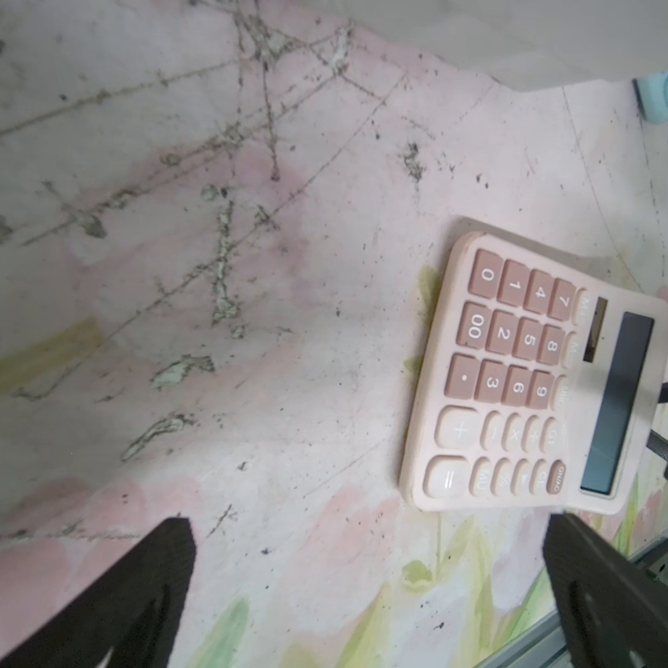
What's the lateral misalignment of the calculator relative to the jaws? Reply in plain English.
The lateral shift required before the jaws line up with the calculator is 9.1 cm right.

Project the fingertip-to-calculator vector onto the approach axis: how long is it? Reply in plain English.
The forward offset of the calculator from the gripper's fingertips along the gripper's axis is 10.4 cm.

